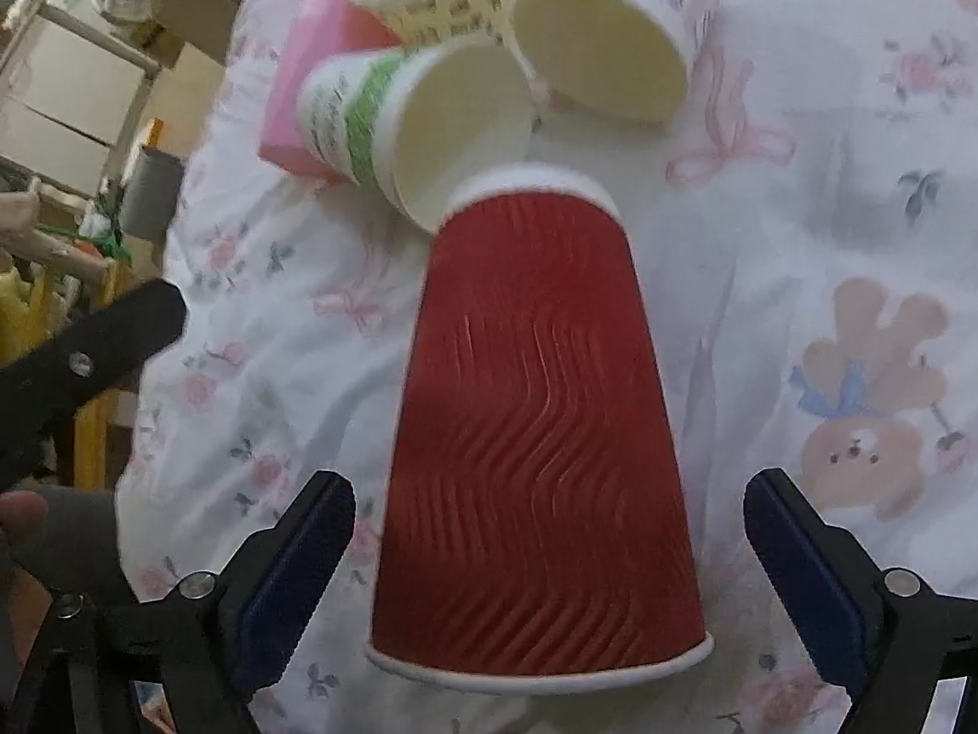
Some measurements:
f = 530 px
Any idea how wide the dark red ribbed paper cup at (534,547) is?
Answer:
about 6.4 centimeters
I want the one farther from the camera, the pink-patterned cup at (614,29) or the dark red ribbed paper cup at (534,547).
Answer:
the pink-patterned cup
